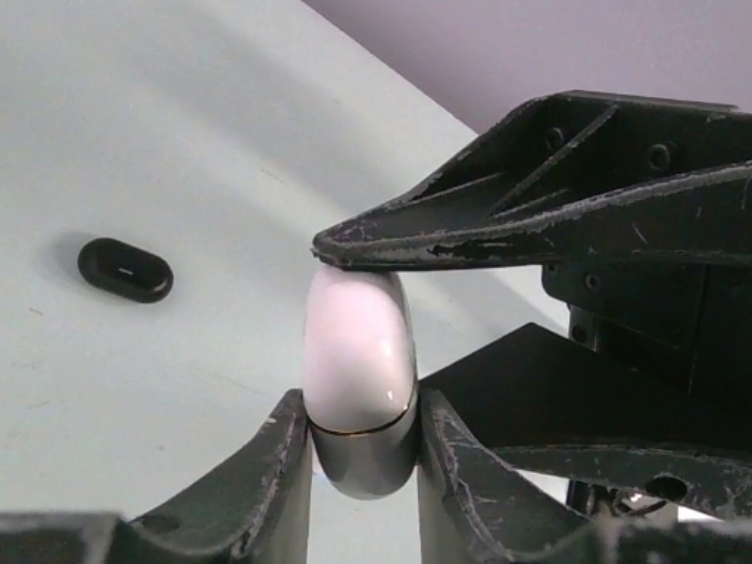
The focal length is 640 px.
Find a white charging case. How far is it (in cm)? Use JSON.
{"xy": [359, 367], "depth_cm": 12.1}
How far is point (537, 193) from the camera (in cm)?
14.9
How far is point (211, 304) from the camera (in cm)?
50.2
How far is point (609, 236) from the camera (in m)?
0.13
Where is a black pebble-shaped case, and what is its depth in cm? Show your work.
Position in the image: (125, 267)
Edges: (78, 253), (171, 289)
Size in pixels = sqrt((171 - 78)^2 + (289 - 253)^2) = 100 px
Actual size ≈ 6.9 cm
Distance from the camera = focal length * actual size / size in pixels = 640 * 6.9 / 100 = 44.2 cm
